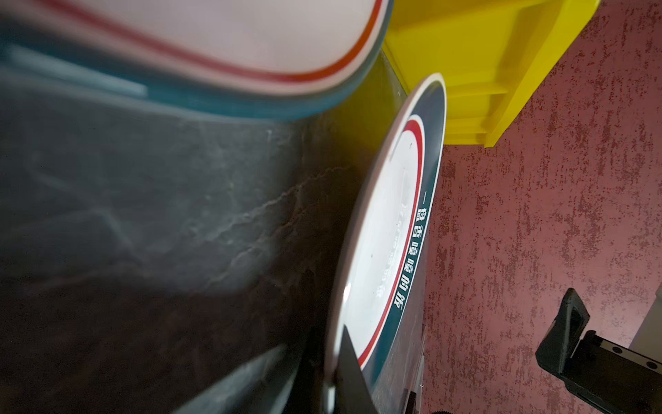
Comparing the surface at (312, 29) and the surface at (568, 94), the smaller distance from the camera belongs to the surface at (312, 29).
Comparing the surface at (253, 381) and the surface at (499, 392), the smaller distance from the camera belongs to the surface at (253, 381).
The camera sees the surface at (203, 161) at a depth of 54 mm.
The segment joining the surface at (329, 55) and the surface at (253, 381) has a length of 93 mm.
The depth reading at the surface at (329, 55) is 60 mm.
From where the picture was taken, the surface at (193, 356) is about 56 mm away.
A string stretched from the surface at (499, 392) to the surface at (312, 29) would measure 810 mm.
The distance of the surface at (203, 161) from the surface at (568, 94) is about 706 mm.
